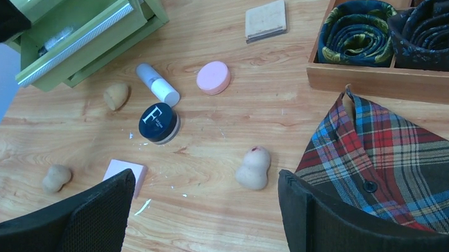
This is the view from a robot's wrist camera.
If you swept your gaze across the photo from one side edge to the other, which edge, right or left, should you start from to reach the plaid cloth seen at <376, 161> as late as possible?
left
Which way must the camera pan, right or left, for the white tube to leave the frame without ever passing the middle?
right
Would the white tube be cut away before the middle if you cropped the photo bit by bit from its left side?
yes
